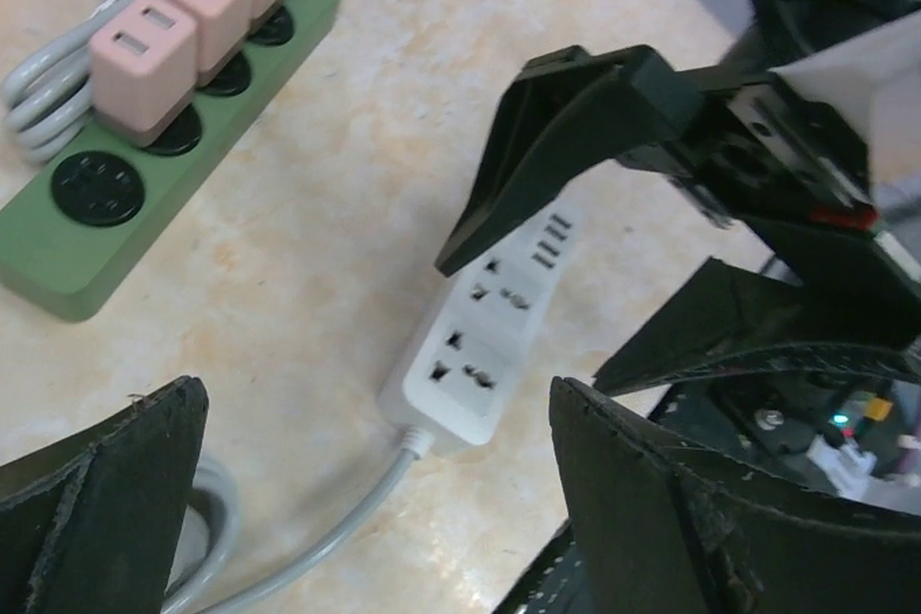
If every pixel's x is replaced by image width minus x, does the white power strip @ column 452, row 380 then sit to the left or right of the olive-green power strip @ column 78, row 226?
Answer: Left
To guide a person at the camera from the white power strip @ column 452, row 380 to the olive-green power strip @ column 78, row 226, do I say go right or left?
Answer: Left
